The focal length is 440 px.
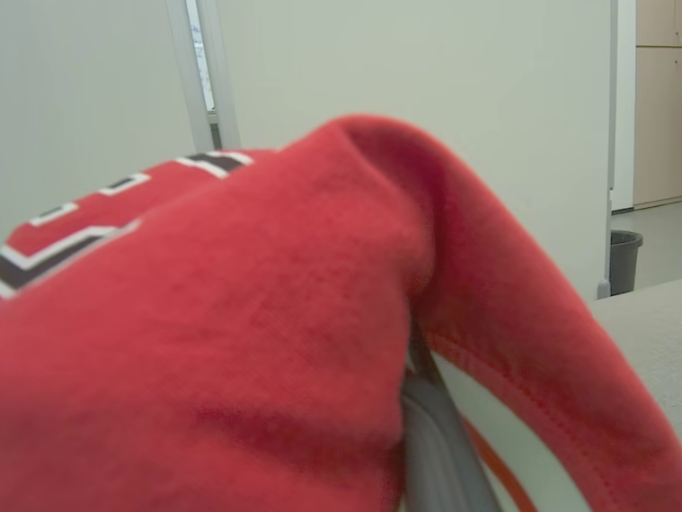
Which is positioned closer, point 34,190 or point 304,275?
point 304,275

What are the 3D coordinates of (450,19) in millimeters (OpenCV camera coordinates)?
(239, -514, 967)

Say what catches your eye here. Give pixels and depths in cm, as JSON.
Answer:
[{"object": "dark bin", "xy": [624, 259], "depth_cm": 130.3}]

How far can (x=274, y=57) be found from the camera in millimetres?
874

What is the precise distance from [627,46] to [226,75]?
328.3 cm

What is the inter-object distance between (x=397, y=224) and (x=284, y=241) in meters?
0.02

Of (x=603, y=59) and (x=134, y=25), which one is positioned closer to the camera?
(x=134, y=25)

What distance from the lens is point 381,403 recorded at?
70 millimetres

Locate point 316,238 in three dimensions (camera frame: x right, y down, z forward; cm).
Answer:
(-0.4, -0.3, 7.0)

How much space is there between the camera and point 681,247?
2.45m

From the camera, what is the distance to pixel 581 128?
3.670 ft

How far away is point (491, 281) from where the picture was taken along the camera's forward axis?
0.256 feet

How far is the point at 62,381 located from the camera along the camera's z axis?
0.179ft

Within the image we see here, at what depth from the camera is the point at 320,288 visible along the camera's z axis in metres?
0.07

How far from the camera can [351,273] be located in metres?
0.07

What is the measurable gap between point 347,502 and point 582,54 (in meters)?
1.30

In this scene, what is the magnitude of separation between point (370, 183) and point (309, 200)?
0.01m
